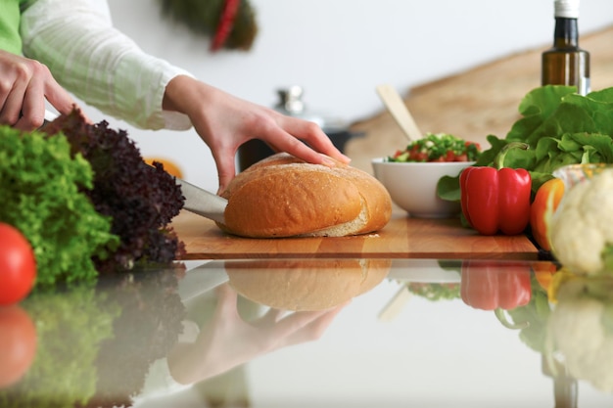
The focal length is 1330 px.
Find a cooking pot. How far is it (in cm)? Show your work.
Position in the image: (296, 111)
Endpoints: (238, 149), (340, 118)
Size in pixels = √((340 − 238)² + (149 − 118)²) = 107 px
Physical size ≈ 18.4 cm
Depth = focal length × physical size ÷ size in pixels = 1330 × 18.4 ÷ 107 = 228.7 cm
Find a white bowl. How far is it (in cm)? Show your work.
Position in the image: (418, 186)
Endpoints: (374, 171), (458, 203)
Size in pixels = √((458 − 374)² + (203 − 171)²) = 90 px
Physical size ≈ 11.8 cm
Depth = focal length × physical size ÷ size in pixels = 1330 × 11.8 ÷ 90 = 174.4 cm
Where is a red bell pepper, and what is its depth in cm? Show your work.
Position in the image: (496, 196)
Endpoints: (493, 234), (502, 148)
Size in pixels = √((502 − 493)² + (234 − 148)²) = 86 px
Physical size ≈ 10.1 cm
Depth = focal length × physical size ÷ size in pixels = 1330 × 10.1 ÷ 86 = 156.2 cm
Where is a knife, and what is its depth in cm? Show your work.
Position in the image: (188, 190)
Endpoints: (45, 113), (223, 217)
Size in pixels = √((223 − 45)² + (217 − 113)²) = 206 px
Physical size ≈ 23.3 cm
Depth = focal length × physical size ÷ size in pixels = 1330 × 23.3 ÷ 206 = 150.4 cm
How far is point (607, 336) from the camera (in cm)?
101.1
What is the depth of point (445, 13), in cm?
289.2
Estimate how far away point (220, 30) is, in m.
2.85
